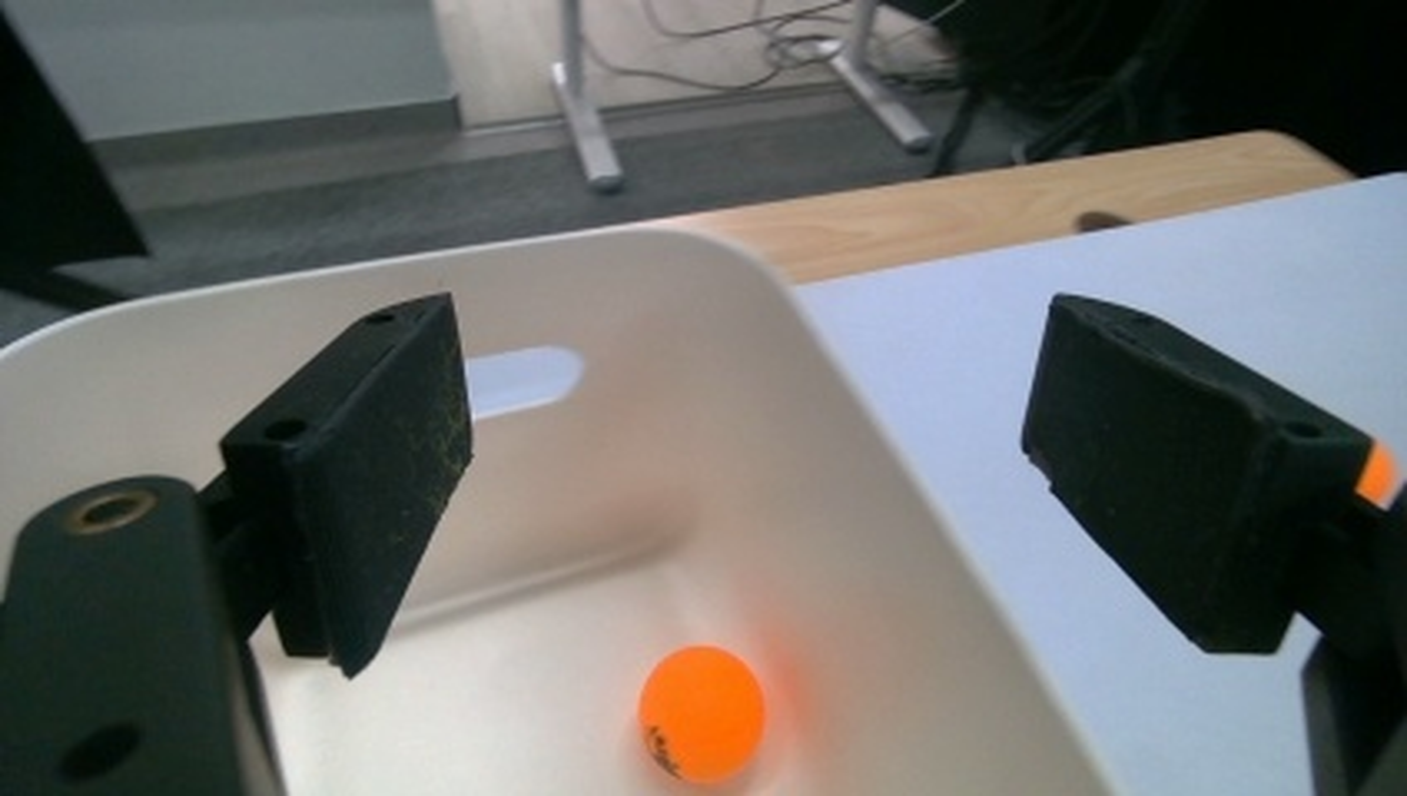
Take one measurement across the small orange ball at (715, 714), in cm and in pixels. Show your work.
Physical span: about 4.0 cm
Opposite edges: (638, 714), (764, 714)
Span in pixels = 764 - 638 = 126 px
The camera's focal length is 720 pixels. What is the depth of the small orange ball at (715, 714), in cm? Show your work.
Depth = focal length * physical span / span in pixels = 720 * 4.0 / 126 = 22.9 cm
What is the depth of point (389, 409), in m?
0.080
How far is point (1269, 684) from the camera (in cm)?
27.3
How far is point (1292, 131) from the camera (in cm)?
129.2
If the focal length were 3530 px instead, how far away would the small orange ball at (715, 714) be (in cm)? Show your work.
Depth = focal length * physical span / span in pixels = 3530 * 4.0 / 126 = 112.1 cm
